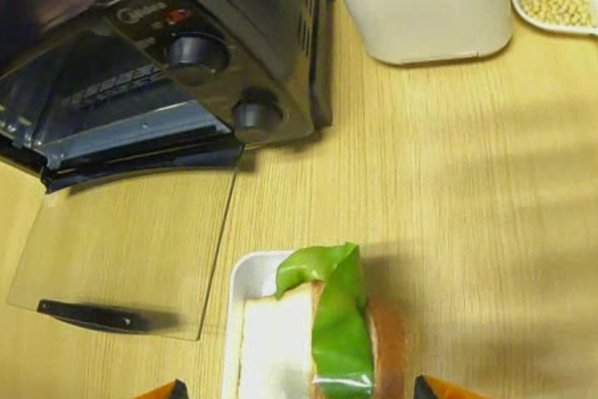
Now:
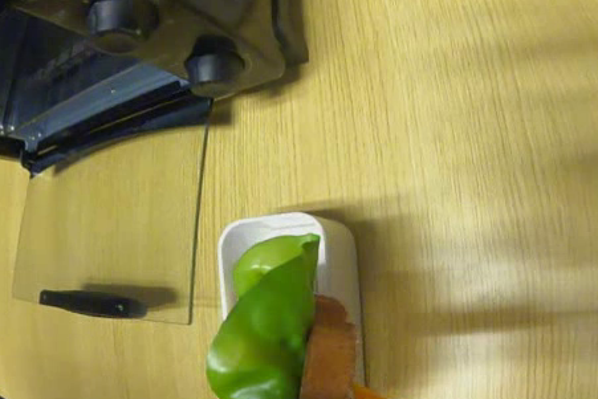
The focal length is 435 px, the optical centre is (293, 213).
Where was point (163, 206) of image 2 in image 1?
[177, 237]
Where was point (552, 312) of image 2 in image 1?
[525, 350]
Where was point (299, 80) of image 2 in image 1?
[320, 141]
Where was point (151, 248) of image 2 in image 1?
[159, 274]
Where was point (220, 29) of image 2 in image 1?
[270, 82]
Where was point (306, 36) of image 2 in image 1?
[333, 103]
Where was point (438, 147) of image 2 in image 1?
[436, 206]
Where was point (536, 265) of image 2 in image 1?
[513, 308]
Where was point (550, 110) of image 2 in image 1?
[534, 181]
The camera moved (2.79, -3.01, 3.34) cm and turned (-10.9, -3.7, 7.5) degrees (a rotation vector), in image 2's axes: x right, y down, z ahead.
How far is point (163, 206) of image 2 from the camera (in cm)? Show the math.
Same point in image 1: (177, 237)
Lens distortion: small
Corrected for the turn = (177, 237) rotated by (10.9, 3.7, -7.5) degrees = (205, 167)
Parallax in x = 205 - 163 = 42 px
Pixels from centre = 205 - 293 = -88 px
Depth = (focal length * move right - pixels from centre * move ahead) / parallax = (435 * 2.79 - (-88) * 3.34) / 42 = (1213.65 - (-293.92)) / 42 = 1507.57 / 42 = 35.9 cm
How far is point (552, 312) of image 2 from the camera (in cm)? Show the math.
Same point in image 1: (525, 350)
Lens distortion: too large to triangulate
Depth: about 20.9 cm
